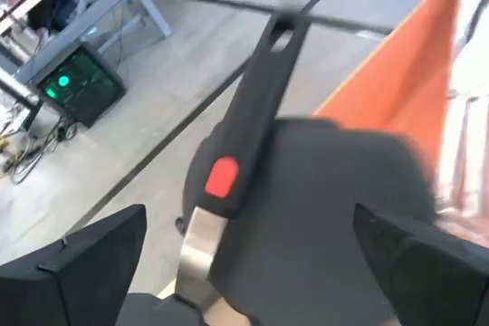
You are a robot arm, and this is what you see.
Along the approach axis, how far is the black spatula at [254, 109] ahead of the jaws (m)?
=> 0.054 m.
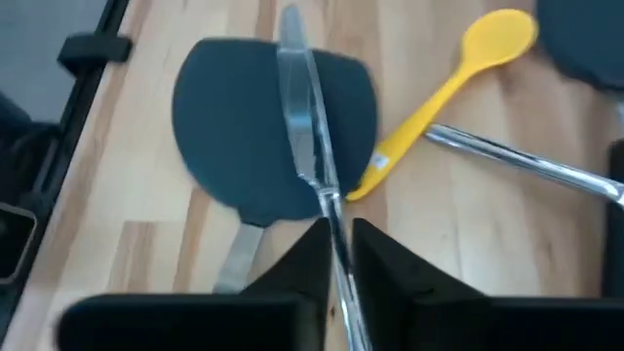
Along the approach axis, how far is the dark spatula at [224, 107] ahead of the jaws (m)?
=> 0.097 m.
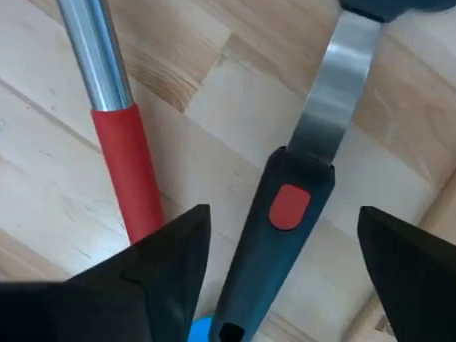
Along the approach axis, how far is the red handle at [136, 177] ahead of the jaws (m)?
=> 0.040 m.
